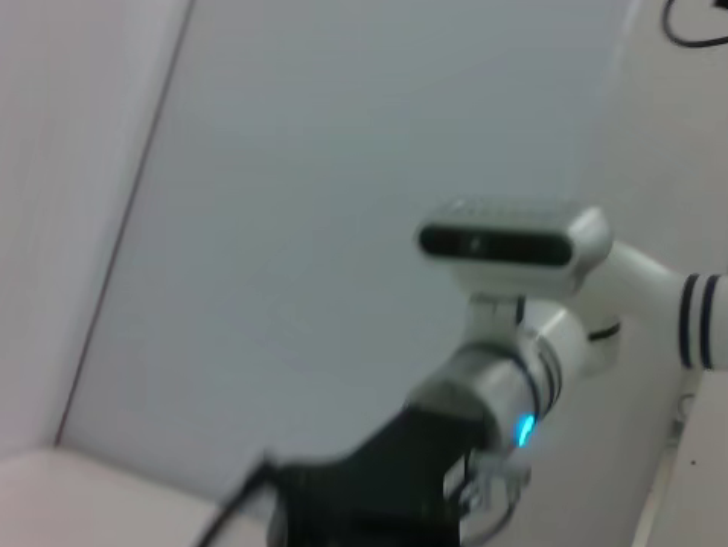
### Is the distance from the camera to point (651, 482) greater than the distance to point (261, 398)? Return a boolean.
True

### Is the distance from the camera to point (715, 395) greater than the distance to point (223, 12)? Return a boolean.
True

### Is the distance from the camera to point (459, 55) greater than the distance to point (568, 424)? Return a boolean.
False

### Depth estimate for point (198, 64), please. In millimeters, please.
887

### What is the Euclidean distance between point (198, 64) and point (651, 482), in millimeters?
1348

### how far point (261, 398) from point (223, 12)
In millimeters, please.
364

